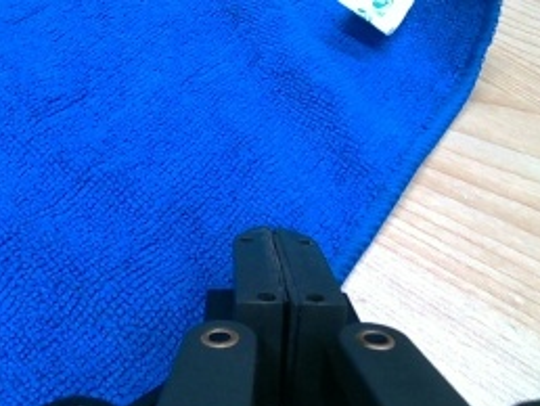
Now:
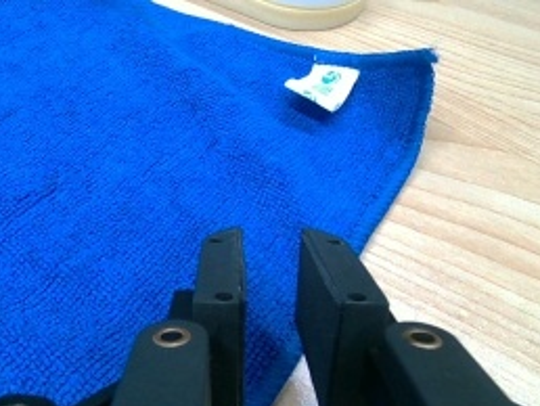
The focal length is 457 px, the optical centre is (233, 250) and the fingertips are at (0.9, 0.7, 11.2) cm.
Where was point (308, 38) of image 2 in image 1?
out of view
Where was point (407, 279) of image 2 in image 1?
[455, 259]
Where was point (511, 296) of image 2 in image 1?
out of view
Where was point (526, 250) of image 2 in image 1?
out of view
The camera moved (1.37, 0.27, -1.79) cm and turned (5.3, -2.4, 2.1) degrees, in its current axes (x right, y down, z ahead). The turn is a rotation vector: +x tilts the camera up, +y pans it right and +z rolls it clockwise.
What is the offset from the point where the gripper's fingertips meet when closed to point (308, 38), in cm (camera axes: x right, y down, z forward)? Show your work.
Same point in image 1: out of view, so can't triangulate
Estimated depth ~ 21.1 cm
Right of the camera = (x - centre x) * depth / focal length = (308 - 233) * 21.1 / 457 = 3.5 cm
Down from the camera = (y - centre y) * depth / focal length = (38 - 250) * 21.1 / 457 = -9.8 cm
Offset = (right, down, depth) - fingertips = (3.5, -9.8, 21.1) - (0.9, 0.7, 11.2) = (2.6, -10.5, 9.9) cm
Would the fingertips close on that exact spot? no
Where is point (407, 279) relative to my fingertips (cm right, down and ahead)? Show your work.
Same point in image 1: (455, 259)
Lens distortion: small
With the camera's turn undone = (455, 259) rotated by (-5.3, 2.4, -2.1) degrees = (481, 293)
Parallax in x = 481 - 407 = 74 px
Pixels from centre = 481 - 233 = 248 px
Depth = (focal length * move right - pixels from centre * move ahead) / parallax = (457 * 1.37 - 248 * (-1.79)) / 74 = (626.09 - (-443.92)) / 74 = 1070.01 / 74 = 14.5 cm
Right of the camera = (x - centre x) * depth / focal length = (407 - 233) * 14.5 / 457 = 5.5 cm
Down from the camera = (y - centre y) * depth / focal length = (279 - 250) * 14.5 / 457 = 0.9 cm
Offset = (right, down, depth) - fingertips = (5.5, 0.9, 14.5) - (0.9, 0.7, 11.2) = (4.6, 0.2, 3.3) cm
Would the fingertips close on that exact spot? no
